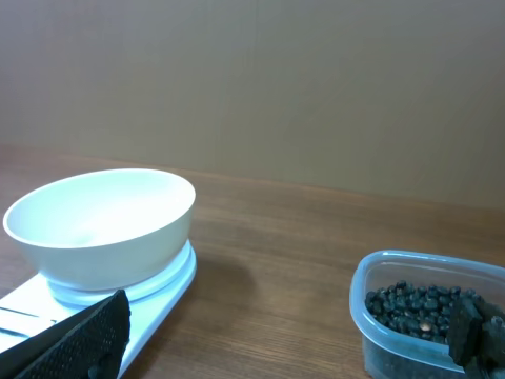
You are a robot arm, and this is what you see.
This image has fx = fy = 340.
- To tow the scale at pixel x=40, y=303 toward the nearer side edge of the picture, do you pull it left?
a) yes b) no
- a
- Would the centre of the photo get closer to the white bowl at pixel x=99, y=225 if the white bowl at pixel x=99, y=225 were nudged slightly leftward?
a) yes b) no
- b
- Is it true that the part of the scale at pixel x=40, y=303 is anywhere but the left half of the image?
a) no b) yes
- a
